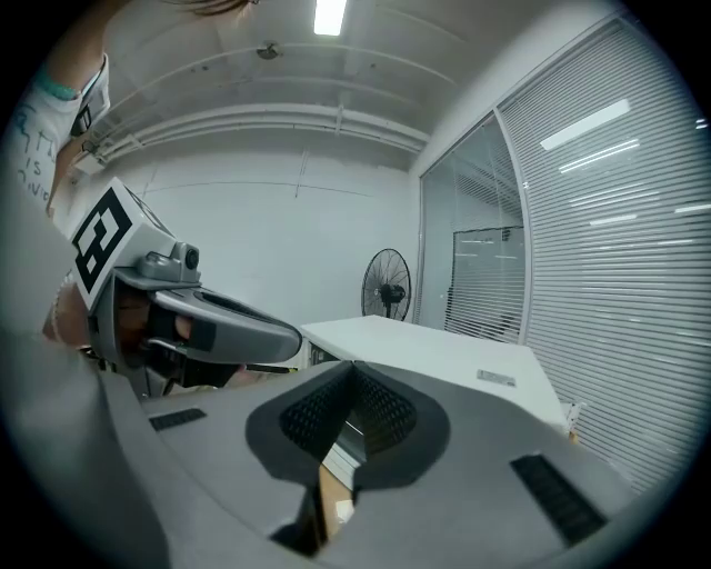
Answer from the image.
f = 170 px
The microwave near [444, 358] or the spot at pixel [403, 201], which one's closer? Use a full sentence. Between the spot at pixel [403, 201] and the microwave near [444, 358], the one that comes first in depth is the microwave near [444, 358].
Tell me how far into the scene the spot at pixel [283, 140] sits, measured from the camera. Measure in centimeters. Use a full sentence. The spot at pixel [283, 140] lies at roughly 164.6 centimeters from the camera.
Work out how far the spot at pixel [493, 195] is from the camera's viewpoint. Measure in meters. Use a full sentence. From the lens, the spot at pixel [493, 195] is about 0.808 meters away.
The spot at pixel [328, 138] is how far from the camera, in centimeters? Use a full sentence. The range from the camera to the spot at pixel [328, 138] is 175.2 centimeters.
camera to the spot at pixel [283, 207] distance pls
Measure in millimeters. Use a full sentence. Looking through the camera, the spot at pixel [283, 207] is about 1644 millimeters away.
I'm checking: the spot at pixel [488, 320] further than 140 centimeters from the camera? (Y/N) N.
